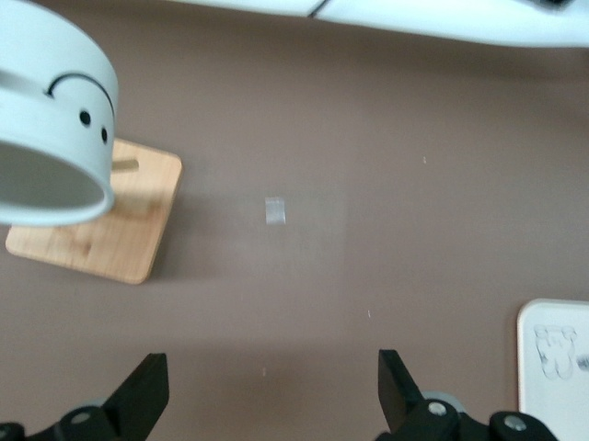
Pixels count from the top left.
the surface at column 182, row 335 camera range: 16.4in
the surface at column 390, row 147 depth estimate: 19.1in
the surface at column 294, row 297 distance from viewpoint: 17.3in
camera range to the surface at column 198, row 242: 17.1in
the surface at column 236, row 74 / the surface at column 198, row 242 distance: 9.0in
